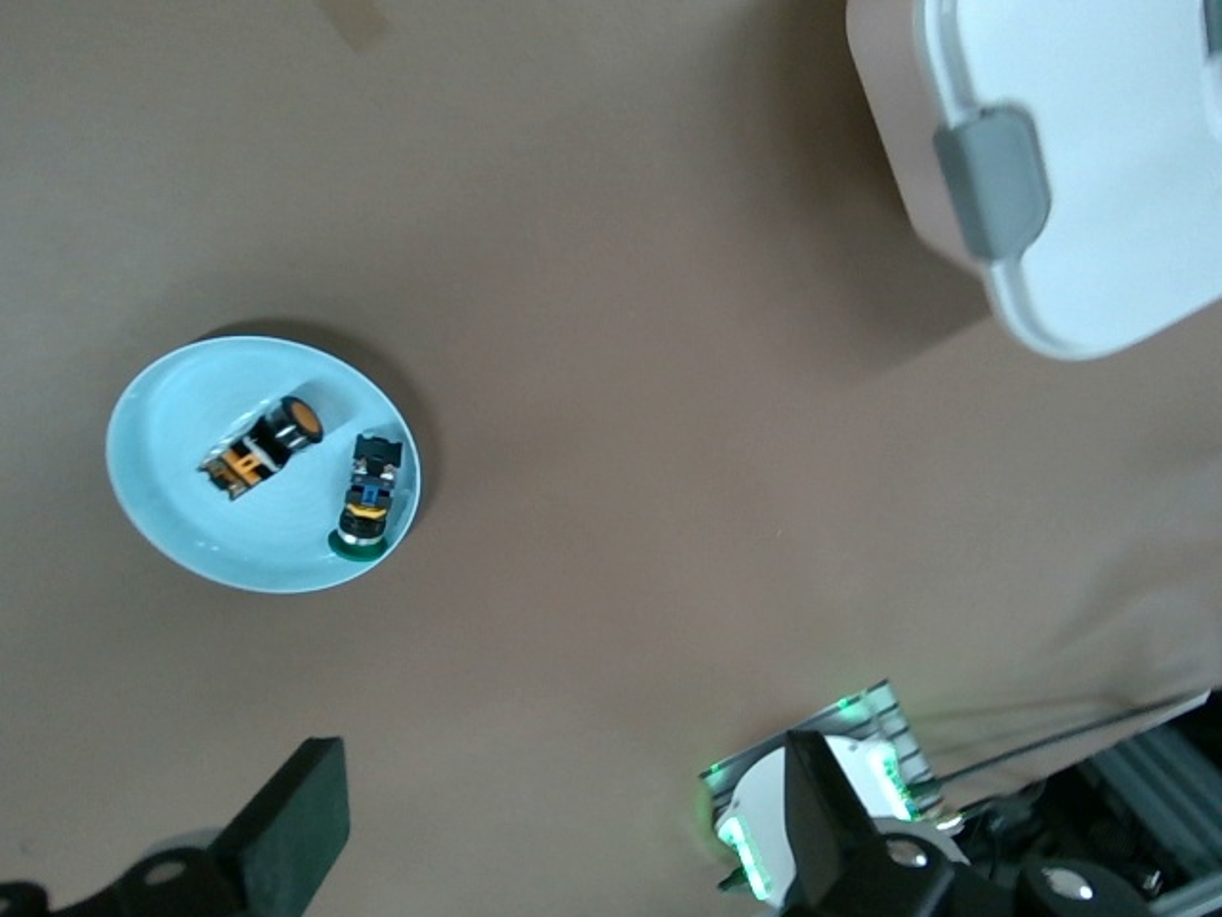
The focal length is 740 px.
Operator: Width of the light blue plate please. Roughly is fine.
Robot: About 19 cm across.
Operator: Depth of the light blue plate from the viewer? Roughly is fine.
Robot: It's about 51 cm away.
